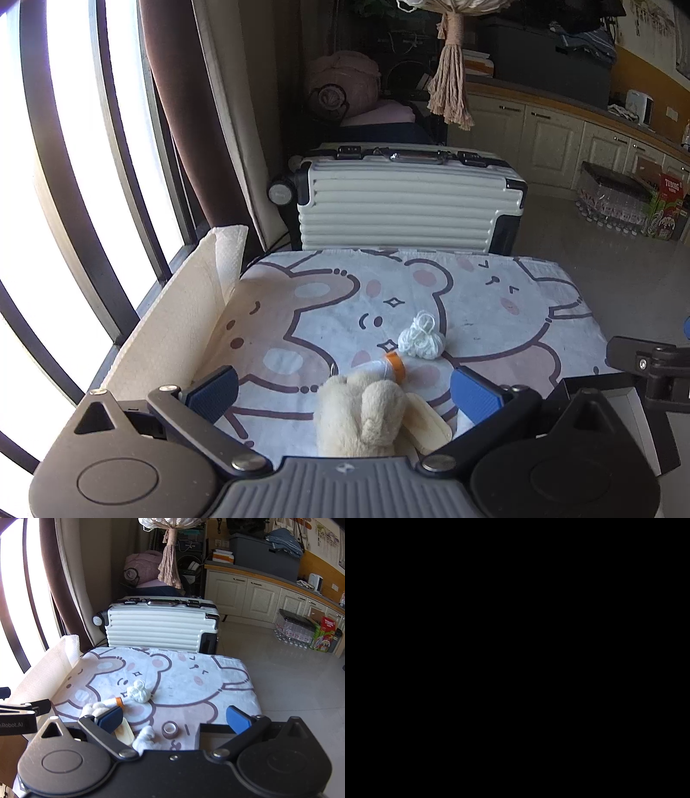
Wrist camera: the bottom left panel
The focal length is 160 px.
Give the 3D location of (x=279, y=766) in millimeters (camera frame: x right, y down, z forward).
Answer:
(38, 36, 42)

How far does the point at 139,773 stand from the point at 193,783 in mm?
18

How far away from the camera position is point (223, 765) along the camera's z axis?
0.05 m

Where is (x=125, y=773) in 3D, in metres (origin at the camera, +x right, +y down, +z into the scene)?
(-0.017, 0.036, 0.045)

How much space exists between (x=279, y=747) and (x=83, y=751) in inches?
3.18

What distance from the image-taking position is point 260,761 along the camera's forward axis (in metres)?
0.05

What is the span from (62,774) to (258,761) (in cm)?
7.0

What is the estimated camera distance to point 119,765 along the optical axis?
4.8cm

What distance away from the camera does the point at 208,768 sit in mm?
48

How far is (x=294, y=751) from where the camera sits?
47mm

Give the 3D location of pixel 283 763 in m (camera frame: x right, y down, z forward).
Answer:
(0.041, 0.036, 0.042)

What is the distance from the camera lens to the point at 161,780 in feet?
0.14

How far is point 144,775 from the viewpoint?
45 millimetres

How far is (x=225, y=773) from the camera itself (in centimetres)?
4.5

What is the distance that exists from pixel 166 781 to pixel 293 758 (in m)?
0.05

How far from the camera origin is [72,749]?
5.0cm
